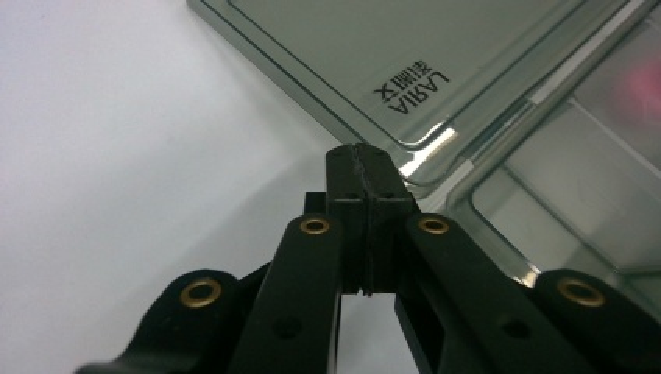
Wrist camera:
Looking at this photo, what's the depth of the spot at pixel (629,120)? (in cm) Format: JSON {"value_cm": 13.2}
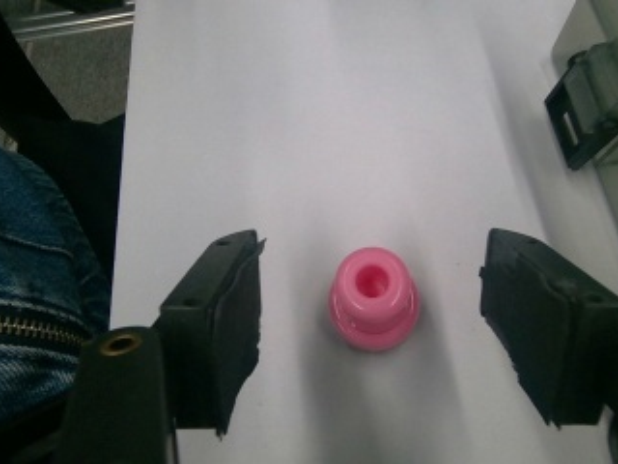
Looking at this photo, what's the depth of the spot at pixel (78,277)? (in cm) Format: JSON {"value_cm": 21.7}
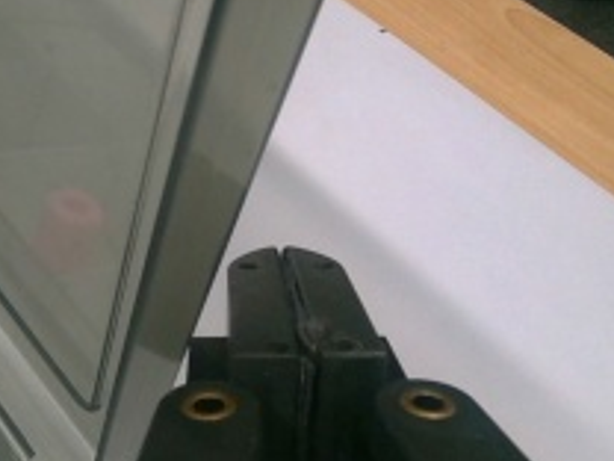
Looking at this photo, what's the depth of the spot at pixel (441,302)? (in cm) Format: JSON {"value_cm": 20.2}
